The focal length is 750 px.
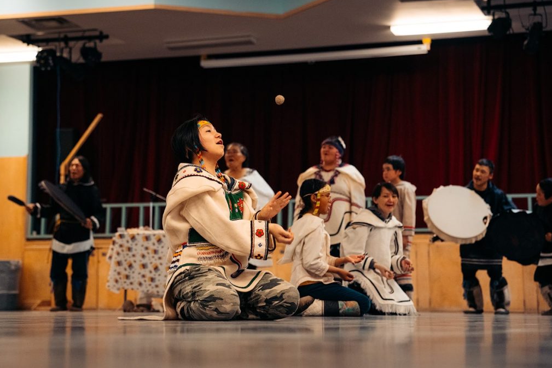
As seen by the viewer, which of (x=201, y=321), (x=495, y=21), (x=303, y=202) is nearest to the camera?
(x=201, y=321)

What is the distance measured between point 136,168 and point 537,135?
16.3ft

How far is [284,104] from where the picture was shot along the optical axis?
31.5 ft

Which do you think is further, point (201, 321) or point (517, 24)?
point (517, 24)

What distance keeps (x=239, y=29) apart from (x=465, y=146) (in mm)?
3011

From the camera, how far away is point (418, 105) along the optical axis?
905 centimetres

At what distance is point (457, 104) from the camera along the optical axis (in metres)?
8.87

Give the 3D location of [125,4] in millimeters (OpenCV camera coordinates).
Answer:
(-1461, -1742, 7286)

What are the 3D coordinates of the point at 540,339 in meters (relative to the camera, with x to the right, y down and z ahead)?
(0.82, 0.48, 2.33)

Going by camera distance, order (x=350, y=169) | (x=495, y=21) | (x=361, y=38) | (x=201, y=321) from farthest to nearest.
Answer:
1. (x=361, y=38)
2. (x=495, y=21)
3. (x=350, y=169)
4. (x=201, y=321)

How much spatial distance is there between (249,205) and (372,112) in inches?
224

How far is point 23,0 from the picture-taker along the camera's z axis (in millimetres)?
7614

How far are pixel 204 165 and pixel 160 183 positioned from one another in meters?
6.27

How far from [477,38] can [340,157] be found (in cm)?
382

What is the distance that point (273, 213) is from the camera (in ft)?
11.1

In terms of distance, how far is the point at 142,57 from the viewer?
30.8 feet

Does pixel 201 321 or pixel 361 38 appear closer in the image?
pixel 201 321

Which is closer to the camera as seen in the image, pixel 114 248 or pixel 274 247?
pixel 274 247

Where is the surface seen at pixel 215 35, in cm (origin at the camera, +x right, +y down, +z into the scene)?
(-65, -162, 816)

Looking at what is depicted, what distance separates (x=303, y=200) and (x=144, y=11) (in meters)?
3.55

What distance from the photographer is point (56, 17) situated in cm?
761

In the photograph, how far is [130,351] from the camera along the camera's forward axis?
5.84ft

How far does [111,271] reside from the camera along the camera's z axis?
6.60 meters
